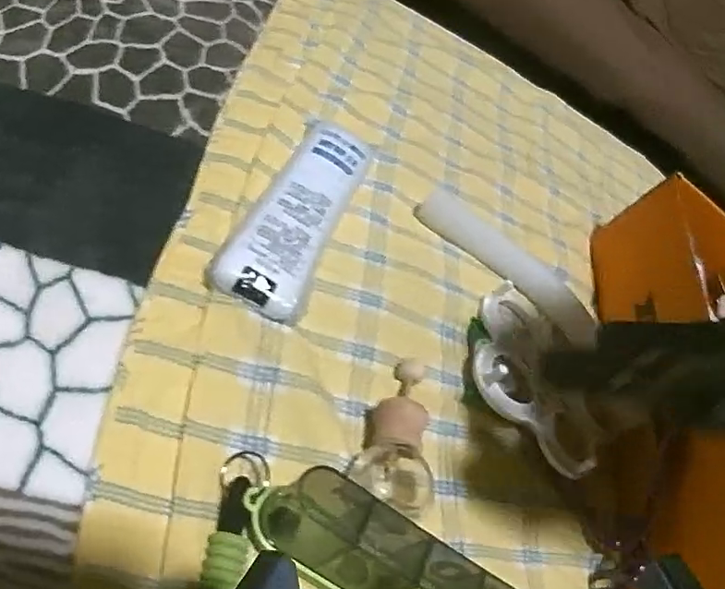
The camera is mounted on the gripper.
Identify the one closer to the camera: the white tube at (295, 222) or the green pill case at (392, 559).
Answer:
The green pill case.
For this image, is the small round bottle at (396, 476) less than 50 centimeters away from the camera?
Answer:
Yes.
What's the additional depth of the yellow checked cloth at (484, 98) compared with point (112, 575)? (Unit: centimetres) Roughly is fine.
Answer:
About 30 centimeters.
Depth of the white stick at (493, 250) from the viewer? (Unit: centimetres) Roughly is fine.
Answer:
About 35 centimeters.
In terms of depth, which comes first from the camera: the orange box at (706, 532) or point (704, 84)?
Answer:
The orange box at (706, 532).
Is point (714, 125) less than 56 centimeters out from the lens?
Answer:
No.
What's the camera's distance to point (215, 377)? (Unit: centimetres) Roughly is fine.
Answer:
About 22 centimeters.
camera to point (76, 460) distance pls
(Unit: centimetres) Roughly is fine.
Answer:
About 18 centimeters.
